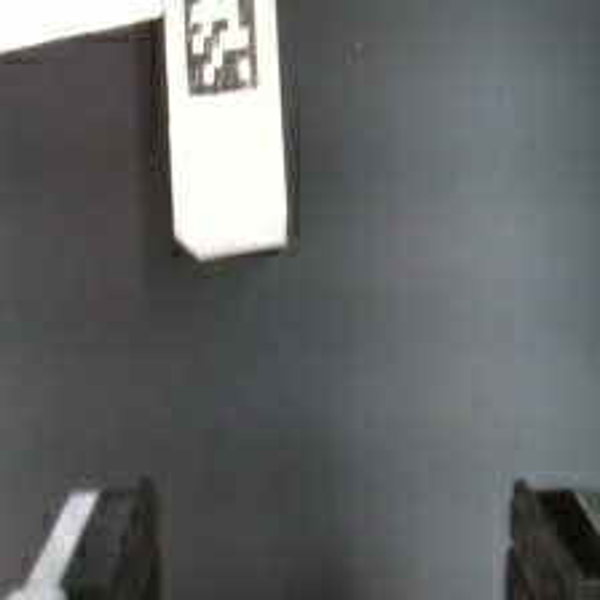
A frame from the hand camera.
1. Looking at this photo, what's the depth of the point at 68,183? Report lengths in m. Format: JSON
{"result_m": 0.143}
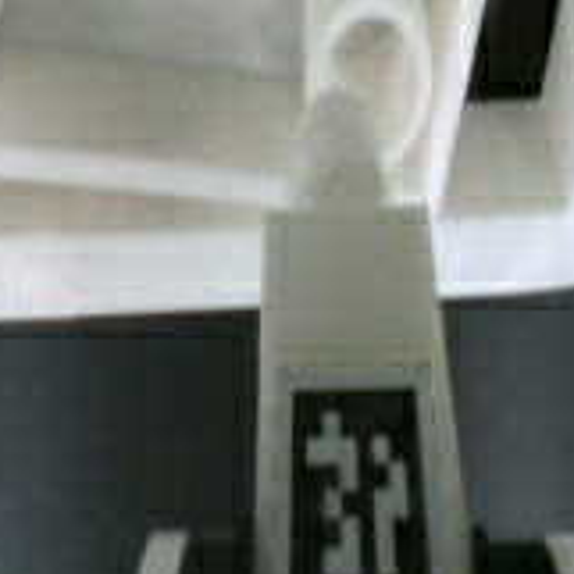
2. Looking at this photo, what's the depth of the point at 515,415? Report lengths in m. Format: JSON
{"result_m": 0.258}
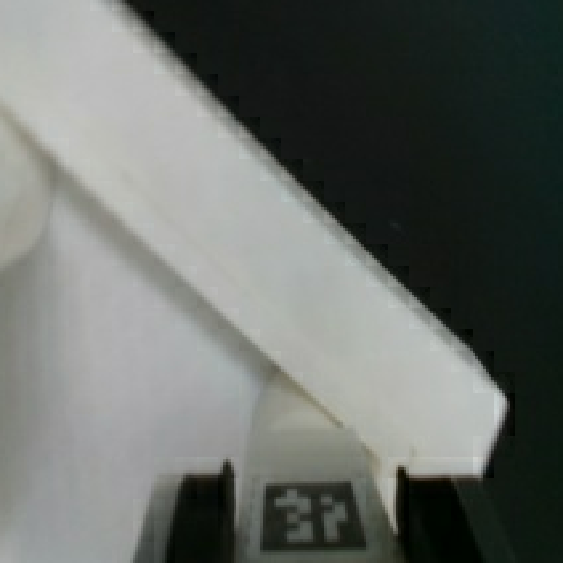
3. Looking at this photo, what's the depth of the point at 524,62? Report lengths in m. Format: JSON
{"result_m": 0.137}
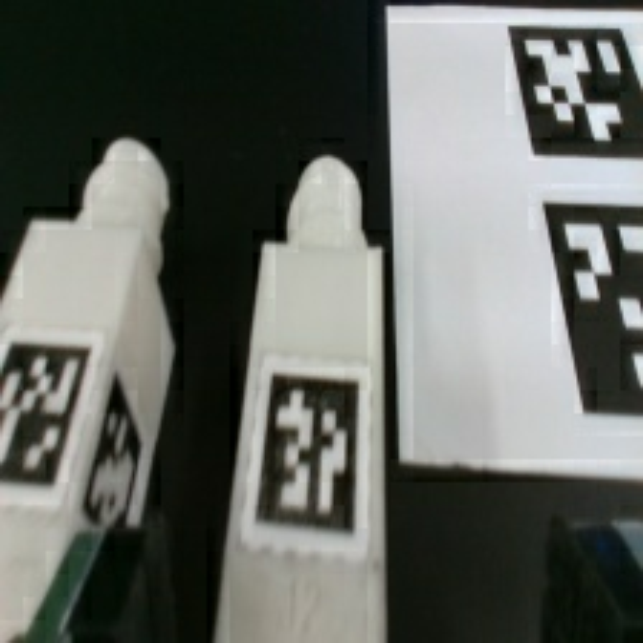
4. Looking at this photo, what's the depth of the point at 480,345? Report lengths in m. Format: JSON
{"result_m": 0.139}
